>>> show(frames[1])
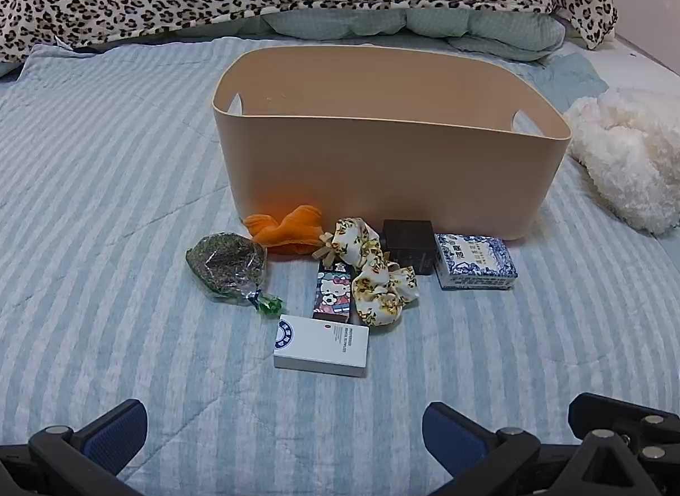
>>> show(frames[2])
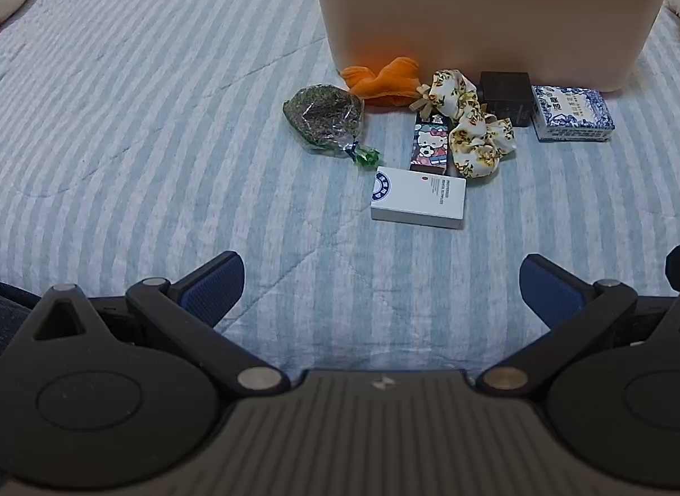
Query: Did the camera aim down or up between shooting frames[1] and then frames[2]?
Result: down
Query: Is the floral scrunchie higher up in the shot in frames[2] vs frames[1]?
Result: yes
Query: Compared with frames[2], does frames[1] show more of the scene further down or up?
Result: up
